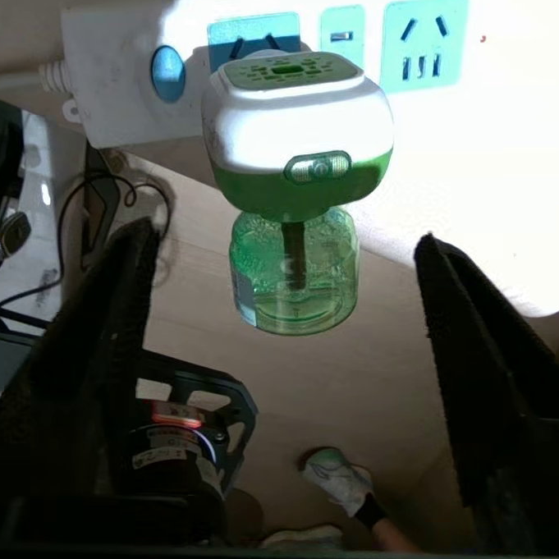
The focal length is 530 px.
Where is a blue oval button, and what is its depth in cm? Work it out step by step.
Position in the image: (167, 74)
Endpoints: (168, 45), (168, 103)
Apparent size = 103 - 45 = 58 px
Real size ≈ 2.0 cm
Depth = focal length * real size / apparent size = 530 * 2.0 / 58 = 18.3 cm
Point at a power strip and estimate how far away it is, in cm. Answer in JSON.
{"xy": [126, 93], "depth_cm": 20.1}
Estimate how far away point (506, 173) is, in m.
0.28
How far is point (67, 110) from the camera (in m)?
0.23
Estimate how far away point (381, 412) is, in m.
1.49
